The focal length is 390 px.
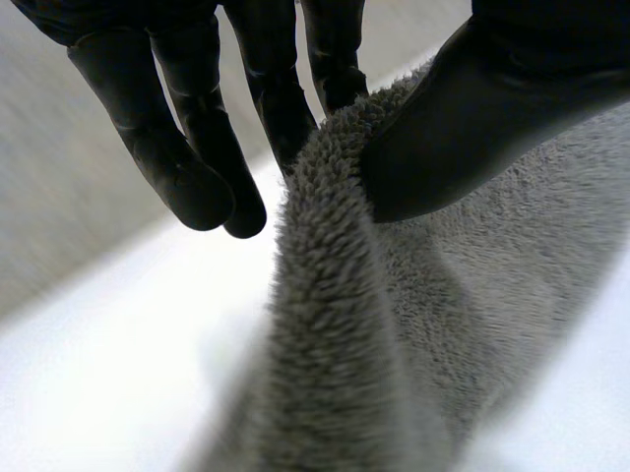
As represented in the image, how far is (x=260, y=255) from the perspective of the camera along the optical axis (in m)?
0.378

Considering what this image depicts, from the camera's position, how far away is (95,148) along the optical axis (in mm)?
519

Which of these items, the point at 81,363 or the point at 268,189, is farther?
the point at 268,189

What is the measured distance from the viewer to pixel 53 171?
50.0cm

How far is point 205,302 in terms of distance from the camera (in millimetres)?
351

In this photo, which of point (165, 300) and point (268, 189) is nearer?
point (165, 300)

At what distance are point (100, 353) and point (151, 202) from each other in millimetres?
281

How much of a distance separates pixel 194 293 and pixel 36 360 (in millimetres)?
178

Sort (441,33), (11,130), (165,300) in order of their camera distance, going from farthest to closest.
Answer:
1. (441,33)
2. (11,130)
3. (165,300)

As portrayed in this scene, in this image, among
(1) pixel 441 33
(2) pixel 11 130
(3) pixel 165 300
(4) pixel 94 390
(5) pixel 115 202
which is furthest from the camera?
(1) pixel 441 33

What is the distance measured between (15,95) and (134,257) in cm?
23.6

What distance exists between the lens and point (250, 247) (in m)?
0.394

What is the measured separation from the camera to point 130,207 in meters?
0.562

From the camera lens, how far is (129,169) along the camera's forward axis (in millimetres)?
547

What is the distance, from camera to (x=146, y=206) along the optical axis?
22.54 inches

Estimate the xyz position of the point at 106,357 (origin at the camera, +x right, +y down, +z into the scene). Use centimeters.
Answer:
(-18.6, 10.5, 34.1)

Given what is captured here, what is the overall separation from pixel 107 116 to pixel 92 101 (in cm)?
2.4

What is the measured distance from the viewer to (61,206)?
51.6cm

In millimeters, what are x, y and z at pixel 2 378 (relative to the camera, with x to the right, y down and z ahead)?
(-311, 138, 380)

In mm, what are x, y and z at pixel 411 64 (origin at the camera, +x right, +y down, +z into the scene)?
(185, -338, 740)

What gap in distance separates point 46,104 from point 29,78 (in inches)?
1.28

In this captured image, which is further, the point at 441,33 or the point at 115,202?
the point at 441,33

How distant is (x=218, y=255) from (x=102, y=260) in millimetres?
232
